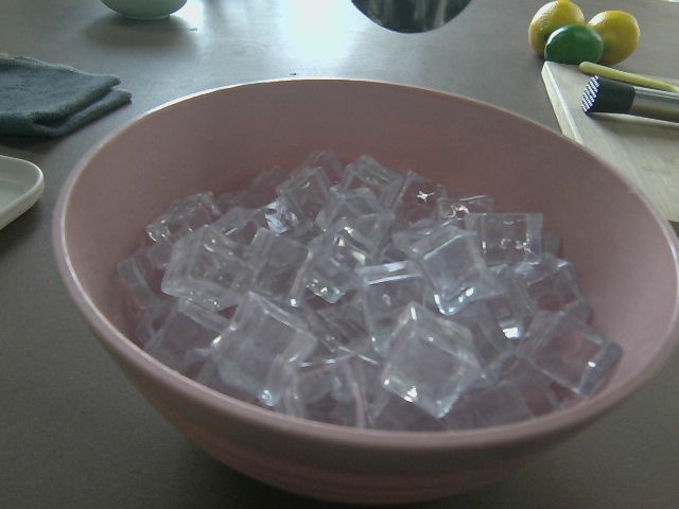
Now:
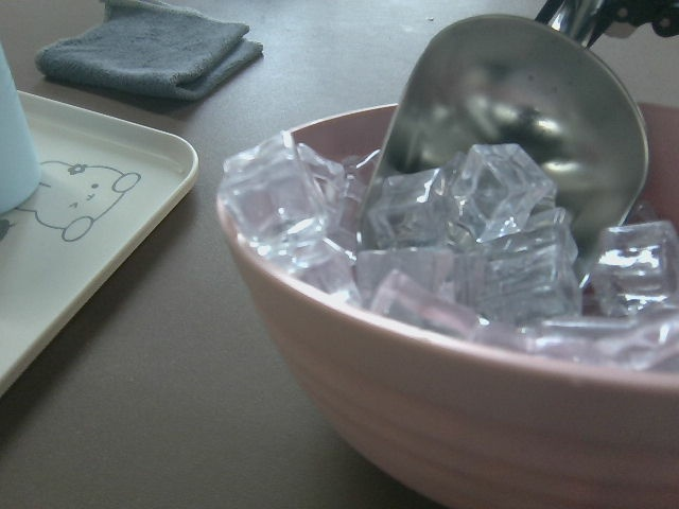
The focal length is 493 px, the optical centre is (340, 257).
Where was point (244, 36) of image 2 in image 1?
[114, 86]
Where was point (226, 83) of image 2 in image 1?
[90, 123]
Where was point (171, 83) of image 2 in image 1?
[28, 119]
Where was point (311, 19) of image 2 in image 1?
[183, 75]
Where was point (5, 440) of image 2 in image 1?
out of view
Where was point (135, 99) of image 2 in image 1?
out of view
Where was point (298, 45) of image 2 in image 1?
[166, 94]
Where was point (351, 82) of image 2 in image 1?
hidden
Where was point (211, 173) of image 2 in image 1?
[59, 193]
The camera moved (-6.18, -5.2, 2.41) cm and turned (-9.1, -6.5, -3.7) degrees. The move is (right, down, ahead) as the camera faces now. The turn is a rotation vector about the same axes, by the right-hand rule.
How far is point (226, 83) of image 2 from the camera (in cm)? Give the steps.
In image 1: (90, 123)
Lens distortion: small
With the camera's turn undone = (90, 123) rotated by (9.1, 6.5, 3.7) degrees = (156, 29)
Disparity in x = 156 − 226 = -70 px
Pixels from centre = 156 − 340 = -184 px
Depth = (focal length × move right − pixels from centre × move ahead) ÷ disparity = (493 × (-6.18) − (-184) × 2.41) ÷ (-70) = (-3046.74 − (-443.44)) ÷ (-70) = -2603.3 ÷ (-70) = 37.2 cm
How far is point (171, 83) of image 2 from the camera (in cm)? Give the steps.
In image 1: (28, 119)
Lens distortion: small
With the camera's turn undone = (28, 119) rotated by (9.1, 6.5, 3.7) degrees = (97, 23)
Disparity in x = 97 − 171 = -74 px
Pixels from centre = 97 − 340 = -243 px
Depth = (focal length × move right − pixels from centre × move ahead) ÷ disparity = (493 × (-6.18) − (-243) × 2.41) ÷ (-74) = (-3046.74 − (-585.63)) ÷ (-74) = -2461.11 ÷ (-74) = 33.3 cm
